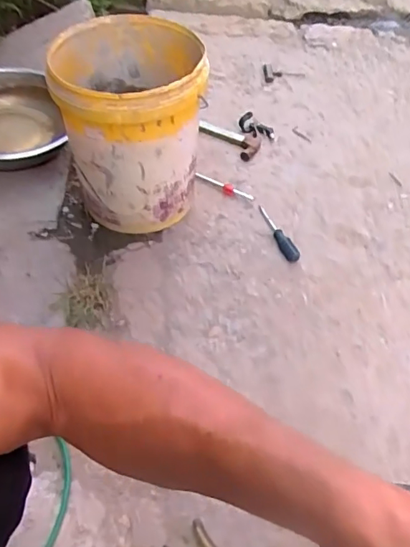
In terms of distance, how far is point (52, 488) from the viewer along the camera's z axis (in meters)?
0.757

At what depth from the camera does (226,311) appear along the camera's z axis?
3.453ft

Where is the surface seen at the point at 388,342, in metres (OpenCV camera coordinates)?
(0.378, 0.142, 1.040)

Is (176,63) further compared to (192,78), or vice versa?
(176,63)

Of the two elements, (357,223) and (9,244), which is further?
(357,223)

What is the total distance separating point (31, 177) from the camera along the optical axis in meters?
1.294

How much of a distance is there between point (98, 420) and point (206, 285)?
30.48 inches

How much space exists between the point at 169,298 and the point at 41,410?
740mm

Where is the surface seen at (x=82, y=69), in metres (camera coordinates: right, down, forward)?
(-0.264, -0.439, 1.064)

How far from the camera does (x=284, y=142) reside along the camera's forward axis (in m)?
1.477

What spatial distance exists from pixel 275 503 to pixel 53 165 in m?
1.212

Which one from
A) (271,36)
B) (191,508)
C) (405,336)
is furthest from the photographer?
(271,36)

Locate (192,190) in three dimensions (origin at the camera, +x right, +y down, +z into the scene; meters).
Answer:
(-0.030, -0.208, 1.245)

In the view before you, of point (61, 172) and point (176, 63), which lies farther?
point (61, 172)

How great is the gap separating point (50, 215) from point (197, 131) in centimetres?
51.5

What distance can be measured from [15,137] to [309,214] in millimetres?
787

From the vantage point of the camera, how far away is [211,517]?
81.3cm

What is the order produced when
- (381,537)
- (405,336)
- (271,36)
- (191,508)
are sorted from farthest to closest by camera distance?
(271,36) → (405,336) → (191,508) → (381,537)

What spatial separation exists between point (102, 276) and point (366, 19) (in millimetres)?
1839

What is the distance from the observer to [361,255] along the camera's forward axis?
1.209 m

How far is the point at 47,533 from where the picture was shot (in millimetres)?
702

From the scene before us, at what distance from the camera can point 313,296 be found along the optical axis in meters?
1.090

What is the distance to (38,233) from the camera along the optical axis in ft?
3.761
